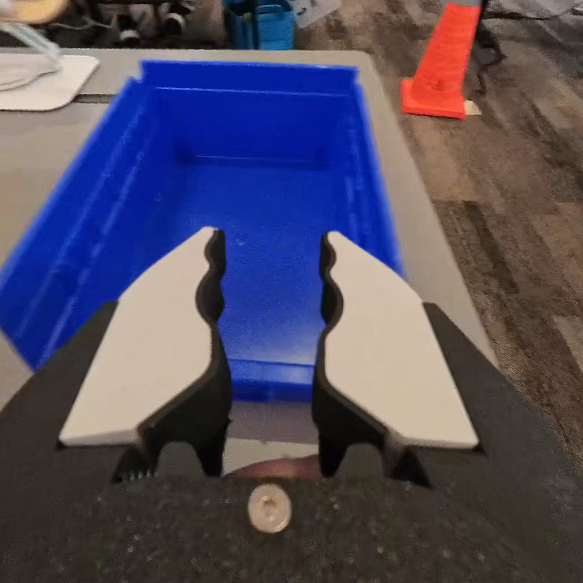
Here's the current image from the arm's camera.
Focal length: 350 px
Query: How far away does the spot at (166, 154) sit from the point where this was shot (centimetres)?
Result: Around 36.7 cm.
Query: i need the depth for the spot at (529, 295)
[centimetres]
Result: The spot at (529, 295) sits about 113.6 cm away.
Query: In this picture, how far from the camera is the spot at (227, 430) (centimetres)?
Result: Maybe 23.9 cm.
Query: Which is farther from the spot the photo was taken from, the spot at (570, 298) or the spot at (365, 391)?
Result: The farther one is the spot at (570, 298).
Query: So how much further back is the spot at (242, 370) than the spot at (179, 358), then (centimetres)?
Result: Close to 13.5 cm.
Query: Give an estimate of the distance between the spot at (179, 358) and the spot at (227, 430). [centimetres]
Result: Estimated: 18.1 cm.
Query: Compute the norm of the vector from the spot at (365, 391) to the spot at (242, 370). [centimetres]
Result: ~14.8 cm
